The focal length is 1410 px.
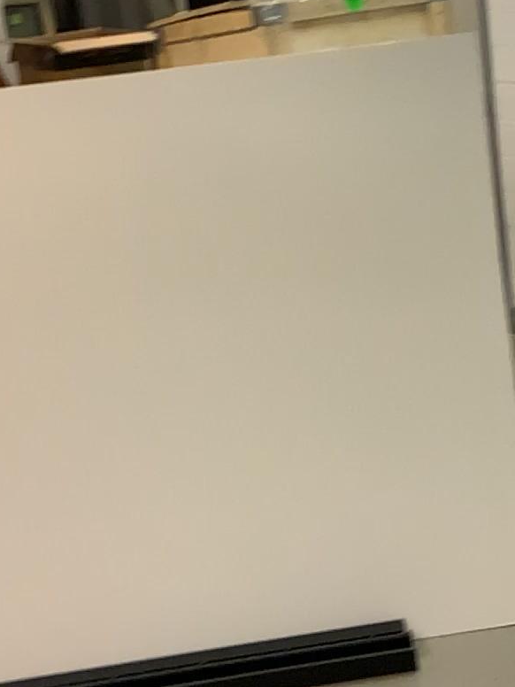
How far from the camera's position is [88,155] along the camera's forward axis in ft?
10.7

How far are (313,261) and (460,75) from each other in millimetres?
551

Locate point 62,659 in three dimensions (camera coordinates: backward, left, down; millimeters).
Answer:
(-3383, 445, 722)

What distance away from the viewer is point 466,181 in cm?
325

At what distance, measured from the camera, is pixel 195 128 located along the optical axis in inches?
128

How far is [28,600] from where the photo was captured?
3381mm

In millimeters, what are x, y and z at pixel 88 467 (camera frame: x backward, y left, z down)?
(-3378, 391, 285)

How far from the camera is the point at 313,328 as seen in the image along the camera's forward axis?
10.9ft

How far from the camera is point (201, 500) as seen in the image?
3377mm

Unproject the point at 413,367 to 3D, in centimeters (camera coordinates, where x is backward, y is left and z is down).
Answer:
(-334, -37, 6)

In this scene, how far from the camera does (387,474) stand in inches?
132

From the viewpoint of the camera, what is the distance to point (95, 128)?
325 cm

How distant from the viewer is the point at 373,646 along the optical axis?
10.7 feet
